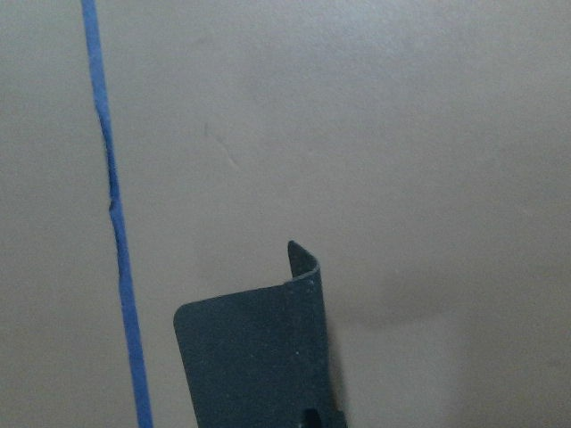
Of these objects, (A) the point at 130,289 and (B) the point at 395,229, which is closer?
(B) the point at 395,229

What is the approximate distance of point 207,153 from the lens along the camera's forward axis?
0.239m

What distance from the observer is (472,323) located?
20.8 centimetres

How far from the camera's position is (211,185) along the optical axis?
0.239 metres

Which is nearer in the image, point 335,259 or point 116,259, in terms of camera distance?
point 335,259

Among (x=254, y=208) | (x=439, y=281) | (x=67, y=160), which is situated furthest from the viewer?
(x=67, y=160)

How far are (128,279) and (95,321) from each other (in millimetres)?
37

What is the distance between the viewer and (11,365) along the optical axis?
27.1 cm

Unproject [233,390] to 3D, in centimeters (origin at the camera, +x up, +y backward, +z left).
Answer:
(-9.3, -21.6, 2.8)

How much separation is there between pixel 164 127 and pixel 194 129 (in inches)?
0.74

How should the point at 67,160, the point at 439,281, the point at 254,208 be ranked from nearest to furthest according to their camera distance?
the point at 439,281 < the point at 254,208 < the point at 67,160

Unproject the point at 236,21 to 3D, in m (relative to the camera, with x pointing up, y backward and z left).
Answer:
(0.108, -0.233, 0.028)

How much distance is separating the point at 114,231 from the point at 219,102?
0.333 ft

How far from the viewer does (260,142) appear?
0.760 feet

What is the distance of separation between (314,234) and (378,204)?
0.038 m

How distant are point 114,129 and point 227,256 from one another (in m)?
0.105

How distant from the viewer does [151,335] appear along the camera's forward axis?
0.249m

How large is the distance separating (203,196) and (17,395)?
0.611ft

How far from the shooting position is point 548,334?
0.201 m

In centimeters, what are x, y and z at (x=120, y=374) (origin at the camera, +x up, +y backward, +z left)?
(-10.0, -25.4, 10.2)

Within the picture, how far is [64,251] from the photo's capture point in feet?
0.857

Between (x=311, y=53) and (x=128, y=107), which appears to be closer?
(x=311, y=53)

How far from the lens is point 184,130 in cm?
24.2
